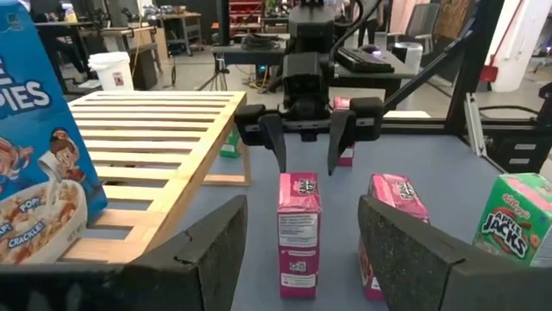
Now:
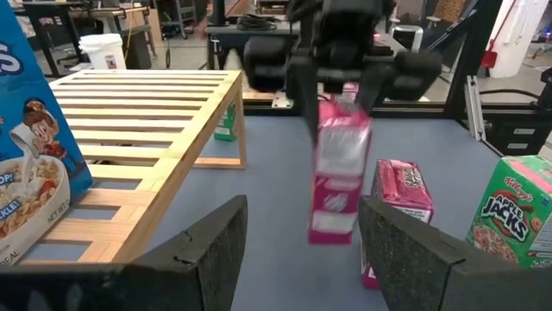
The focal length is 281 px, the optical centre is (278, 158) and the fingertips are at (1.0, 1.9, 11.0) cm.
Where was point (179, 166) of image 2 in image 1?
[188, 187]
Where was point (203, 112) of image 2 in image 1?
[210, 133]
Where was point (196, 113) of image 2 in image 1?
[203, 134]
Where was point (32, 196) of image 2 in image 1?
[54, 218]
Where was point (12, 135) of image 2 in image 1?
[40, 162]
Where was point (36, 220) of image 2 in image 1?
[57, 240]
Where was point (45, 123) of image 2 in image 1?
[68, 150]
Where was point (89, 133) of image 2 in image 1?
[102, 155]
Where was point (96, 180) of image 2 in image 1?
[110, 201]
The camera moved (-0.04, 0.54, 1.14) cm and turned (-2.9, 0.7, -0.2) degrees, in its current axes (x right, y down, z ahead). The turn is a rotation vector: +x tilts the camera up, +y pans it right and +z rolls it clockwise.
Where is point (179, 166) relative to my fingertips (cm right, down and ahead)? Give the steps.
Same point in image 1: (188, 187)
Lens distortion: small
Without the rotation = (188, 187) rotated by (2.9, -0.7, 0.2) degrees = (184, 172)
Parallax in y = 172 - 166 = 6 px, too small to triangulate
Estimated depth ≈ 20.7 cm
Right of the camera = (x - centre x) * depth / focal length = (179 - 278) * 20.7 / 281 = -7.3 cm
Down from the camera = (y - centre y) * depth / focal length = (166 - 158) * 20.7 / 281 = 0.6 cm
Offset = (right, down, depth) - fingertips = (-7.3, 0.6, 20.7) - (1.0, 1.9, 11.0) = (-8.3, -1.3, 9.7) cm
Would closing now pinch that exact spot? no
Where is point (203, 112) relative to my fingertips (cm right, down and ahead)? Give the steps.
Same point in image 1: (210, 133)
Lens distortion: small
Without the rotation = (210, 133) rotated by (2.9, -0.7, 0.2) degrees = (206, 118)
Parallax in y = 118 - 112 = 6 px, too small to triangulate
Estimated depth ≈ 28.7 cm
Right of the camera = (x - centre x) * depth / focal length = (203 - 278) * 28.7 / 281 = -7.7 cm
Down from the camera = (y - centre y) * depth / focal length = (112 - 158) * 28.7 / 281 = -4.7 cm
Offset = (right, down, depth) - fingertips = (-7.7, -4.7, 28.7) - (1.0, 1.9, 11.0) = (-8.7, -6.6, 17.7) cm
Would closing now pinch that exact spot? no
